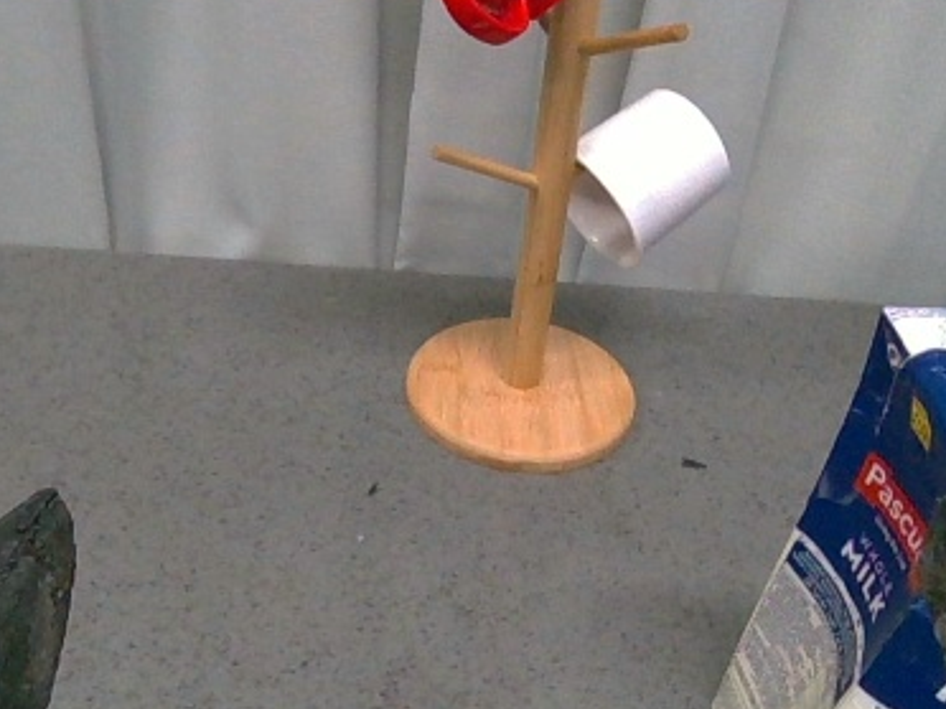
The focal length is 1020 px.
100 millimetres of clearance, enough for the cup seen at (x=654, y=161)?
yes
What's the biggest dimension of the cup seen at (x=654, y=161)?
approximately 92 millimetres
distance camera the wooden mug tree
approximately 576 millimetres
